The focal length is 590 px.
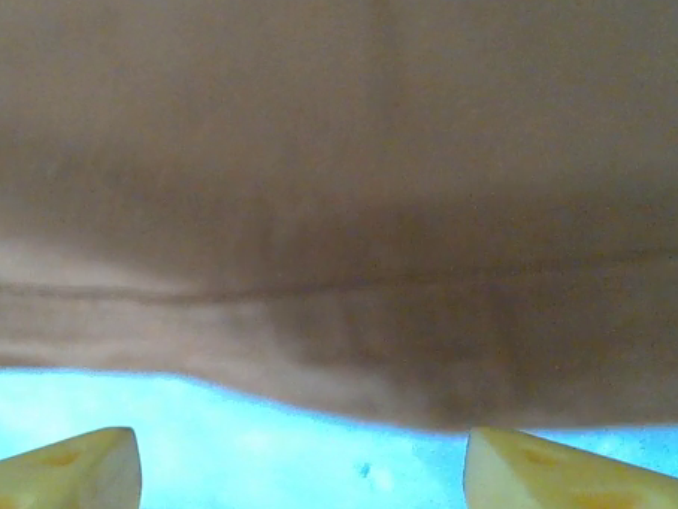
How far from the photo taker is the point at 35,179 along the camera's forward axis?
7.01 inches

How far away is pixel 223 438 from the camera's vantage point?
0.180 m

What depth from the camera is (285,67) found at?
5.75 inches

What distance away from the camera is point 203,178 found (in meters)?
0.160

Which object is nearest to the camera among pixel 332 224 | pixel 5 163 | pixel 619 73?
pixel 619 73

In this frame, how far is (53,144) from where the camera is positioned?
0.173 metres

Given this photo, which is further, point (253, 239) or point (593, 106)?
point (253, 239)

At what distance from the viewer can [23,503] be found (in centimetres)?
6.8

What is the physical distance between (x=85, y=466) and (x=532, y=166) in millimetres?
108

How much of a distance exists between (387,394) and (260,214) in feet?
0.194

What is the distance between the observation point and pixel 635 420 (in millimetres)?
142

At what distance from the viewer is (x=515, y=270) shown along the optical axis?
142mm

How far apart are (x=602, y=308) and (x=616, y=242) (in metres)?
0.016

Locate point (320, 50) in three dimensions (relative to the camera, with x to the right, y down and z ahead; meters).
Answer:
(-0.005, -0.050, 0.142)

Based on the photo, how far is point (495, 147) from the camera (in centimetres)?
13.6

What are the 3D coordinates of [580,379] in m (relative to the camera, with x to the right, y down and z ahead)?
(0.057, 0.030, 0.144)

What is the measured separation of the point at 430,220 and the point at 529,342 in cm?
3.8

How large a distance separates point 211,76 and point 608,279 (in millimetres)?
109

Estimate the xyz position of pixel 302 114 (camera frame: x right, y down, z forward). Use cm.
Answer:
(-0.9, -3.6, 14.8)

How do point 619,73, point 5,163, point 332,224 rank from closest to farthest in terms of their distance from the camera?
point 619,73 < point 332,224 < point 5,163

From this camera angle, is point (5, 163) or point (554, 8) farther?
point (5, 163)

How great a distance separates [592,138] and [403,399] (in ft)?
0.261

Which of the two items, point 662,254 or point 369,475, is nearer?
point 662,254
